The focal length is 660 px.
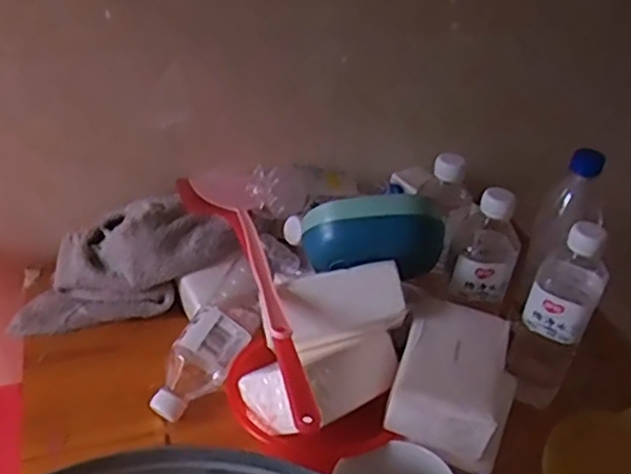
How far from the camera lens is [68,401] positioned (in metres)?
0.668

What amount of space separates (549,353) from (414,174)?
0.988ft

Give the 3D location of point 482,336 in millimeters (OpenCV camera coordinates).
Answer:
(158, 94, 625)

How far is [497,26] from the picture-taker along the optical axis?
79.6 centimetres

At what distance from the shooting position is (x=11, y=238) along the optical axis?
832 mm

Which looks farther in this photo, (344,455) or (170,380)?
(170,380)

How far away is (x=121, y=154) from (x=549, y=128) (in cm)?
69.3

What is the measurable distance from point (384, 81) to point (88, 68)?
472 mm

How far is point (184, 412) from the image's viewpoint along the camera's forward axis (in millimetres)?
659

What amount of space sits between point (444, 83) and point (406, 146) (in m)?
0.225

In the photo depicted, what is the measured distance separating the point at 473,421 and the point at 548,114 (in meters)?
0.654

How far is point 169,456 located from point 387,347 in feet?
0.793

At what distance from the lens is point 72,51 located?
0.764m

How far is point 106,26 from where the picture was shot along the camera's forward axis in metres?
0.766

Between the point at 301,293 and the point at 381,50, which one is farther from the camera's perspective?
the point at 381,50

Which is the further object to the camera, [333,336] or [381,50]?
[381,50]

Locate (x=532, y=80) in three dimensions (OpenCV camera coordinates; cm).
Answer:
(30.5, -22.1, 93.2)

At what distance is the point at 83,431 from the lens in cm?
64.2

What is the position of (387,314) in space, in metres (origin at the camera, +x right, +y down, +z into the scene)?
(0.066, 0.071, 0.612)

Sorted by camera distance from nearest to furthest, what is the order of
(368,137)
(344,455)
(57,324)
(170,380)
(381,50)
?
(344,455) → (170,380) → (57,324) → (381,50) → (368,137)

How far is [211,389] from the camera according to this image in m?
0.661

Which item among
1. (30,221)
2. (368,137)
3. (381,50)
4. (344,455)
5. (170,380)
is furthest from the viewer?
(368,137)

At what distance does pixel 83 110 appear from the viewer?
788mm
